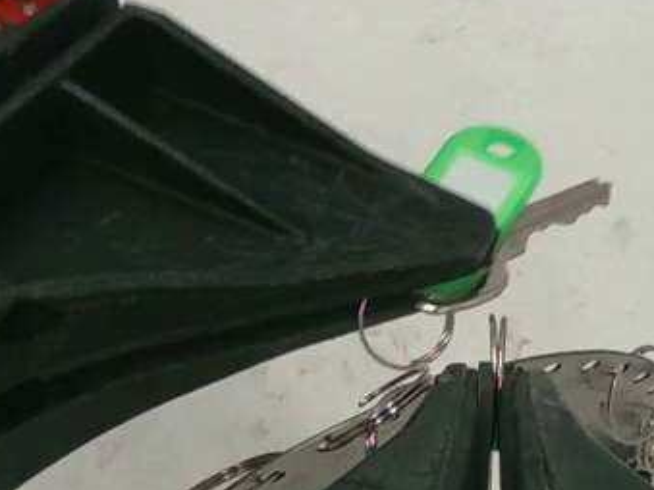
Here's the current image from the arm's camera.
**What distance is there between the spot at pixel x=224, y=209 and the spot at pixel x=433, y=477, in centimeters?**
About 7.7 cm apart.

**depth of the spot at pixel x=224, y=209
I need it in centimeters.**
Depth: 15.6 cm.

**Along the optical axis, what's the offset from the spot at pixel x=433, y=477 to the spot at pixel x=51, y=41, in centimeters?**
6.5 cm, approximately.

**Which is nearer in depth, the spot at pixel x=512, y=234 or the spot at pixel x=344, y=20?**
Closer: the spot at pixel x=512, y=234

**i need the depth for the spot at pixel x=265, y=87
I need it in centimeters.**
That's 16.5 cm.

